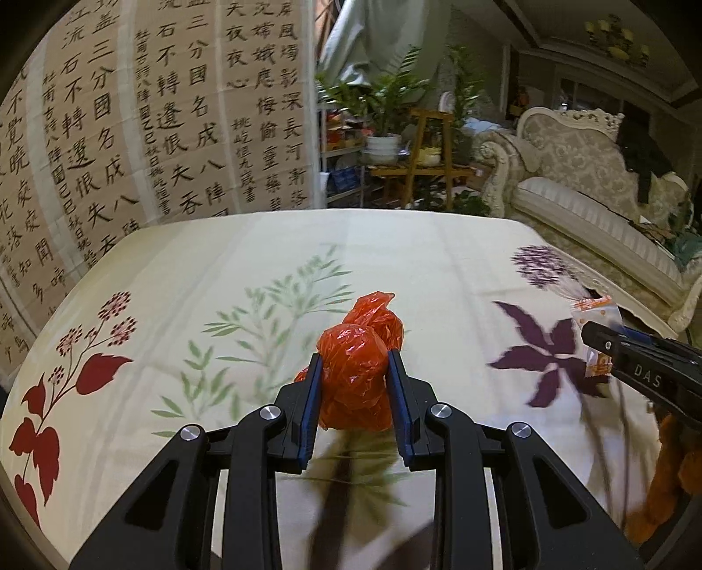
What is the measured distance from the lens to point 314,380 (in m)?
0.098

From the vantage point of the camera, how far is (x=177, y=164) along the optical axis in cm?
60.9

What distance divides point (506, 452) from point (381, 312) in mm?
97

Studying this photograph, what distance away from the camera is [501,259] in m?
0.302

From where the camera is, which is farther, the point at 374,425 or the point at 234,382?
the point at 234,382

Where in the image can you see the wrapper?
[592, 309]

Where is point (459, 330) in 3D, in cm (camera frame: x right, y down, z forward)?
(9.0, 3.1, 21.8)

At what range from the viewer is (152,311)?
0.760 feet

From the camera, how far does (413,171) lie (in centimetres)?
108.5

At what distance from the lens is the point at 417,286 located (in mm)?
263

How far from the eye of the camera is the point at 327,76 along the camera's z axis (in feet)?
2.922

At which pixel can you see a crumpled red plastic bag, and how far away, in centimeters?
[356, 372], 10.6 centimeters

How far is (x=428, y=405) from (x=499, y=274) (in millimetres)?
249

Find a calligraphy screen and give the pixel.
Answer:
(131, 109)

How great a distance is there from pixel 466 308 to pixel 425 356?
7.3 cm

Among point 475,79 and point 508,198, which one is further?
point 508,198

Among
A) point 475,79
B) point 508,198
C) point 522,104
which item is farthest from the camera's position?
point 522,104

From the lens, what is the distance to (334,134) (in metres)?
1.208

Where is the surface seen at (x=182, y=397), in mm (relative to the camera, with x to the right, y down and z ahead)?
(-129, 77, 162)

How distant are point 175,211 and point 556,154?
2277 mm

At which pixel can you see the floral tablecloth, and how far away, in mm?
(219, 263), 297 mm
